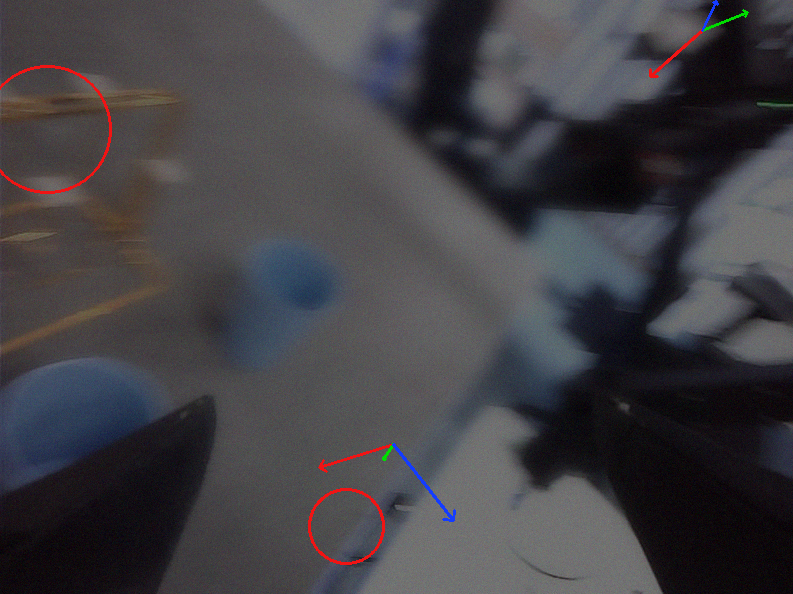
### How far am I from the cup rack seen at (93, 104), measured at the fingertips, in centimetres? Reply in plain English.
The cup rack seen at (93, 104) is 36.0 centimeters away.

